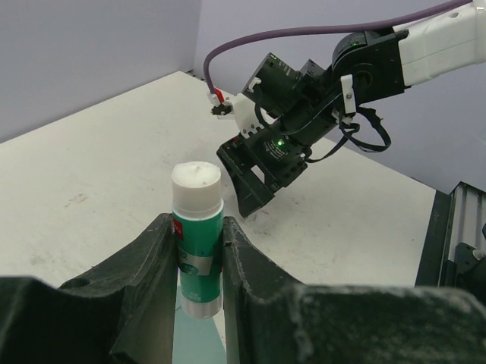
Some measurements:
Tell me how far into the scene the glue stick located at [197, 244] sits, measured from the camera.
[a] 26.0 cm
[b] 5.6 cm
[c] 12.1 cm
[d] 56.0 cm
c
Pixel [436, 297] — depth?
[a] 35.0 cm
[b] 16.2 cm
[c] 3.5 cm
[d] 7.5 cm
c
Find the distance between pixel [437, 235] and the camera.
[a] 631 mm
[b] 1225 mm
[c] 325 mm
a
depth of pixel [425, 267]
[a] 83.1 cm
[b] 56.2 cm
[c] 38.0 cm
b
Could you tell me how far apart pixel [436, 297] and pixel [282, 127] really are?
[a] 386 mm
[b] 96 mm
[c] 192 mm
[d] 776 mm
a
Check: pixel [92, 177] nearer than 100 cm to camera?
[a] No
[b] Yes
b
